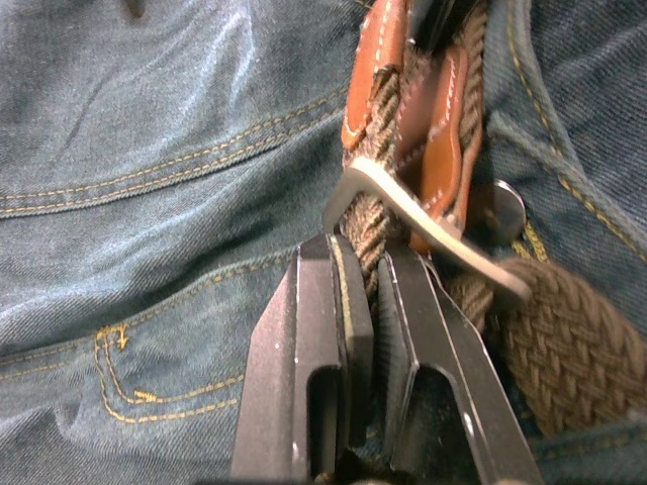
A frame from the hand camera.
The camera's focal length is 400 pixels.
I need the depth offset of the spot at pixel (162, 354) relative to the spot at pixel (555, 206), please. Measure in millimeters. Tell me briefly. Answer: It's 34 mm deeper.
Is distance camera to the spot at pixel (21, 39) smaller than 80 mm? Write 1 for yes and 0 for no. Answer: 0
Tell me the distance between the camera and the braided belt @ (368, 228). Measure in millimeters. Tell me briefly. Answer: I'd say 80 mm.
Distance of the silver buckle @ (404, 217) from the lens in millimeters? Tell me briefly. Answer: The silver buckle @ (404, 217) sits about 77 mm away.
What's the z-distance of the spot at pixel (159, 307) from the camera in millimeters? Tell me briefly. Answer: Estimated at 127 mm.
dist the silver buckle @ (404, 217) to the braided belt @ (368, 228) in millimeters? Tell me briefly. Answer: It's about 8 mm.
